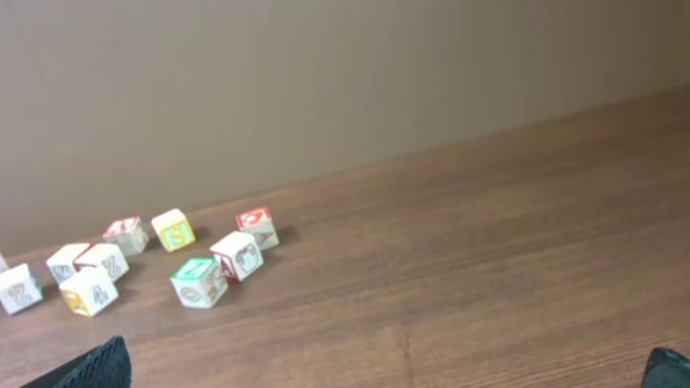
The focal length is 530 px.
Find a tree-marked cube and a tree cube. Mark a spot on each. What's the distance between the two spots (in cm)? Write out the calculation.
Tree-marked cube: at (87, 288), depth ≈ 46.2 cm
Tree cube: at (236, 251), depth ≈ 45.8 cm
Offset across the image ≈ 13.7 cm
Depth offset = 46.2 − 45.8 = 0.4 cm
Straight-line distance = √(offset across the image² + depth offset²) = √(13.7² + 0.4²) = 13.7 cm
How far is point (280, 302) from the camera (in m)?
0.426
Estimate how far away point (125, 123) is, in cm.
57.2
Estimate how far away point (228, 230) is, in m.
0.555
